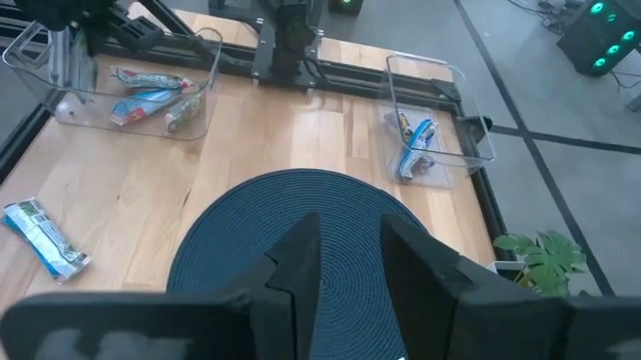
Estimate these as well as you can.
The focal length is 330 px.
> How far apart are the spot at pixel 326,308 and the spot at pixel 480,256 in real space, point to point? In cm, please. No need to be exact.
27
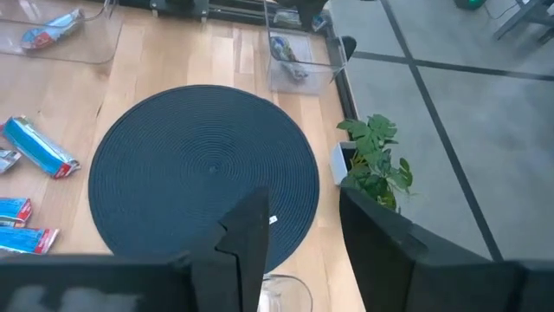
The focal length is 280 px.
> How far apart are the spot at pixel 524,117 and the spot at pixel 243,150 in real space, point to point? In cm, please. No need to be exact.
262
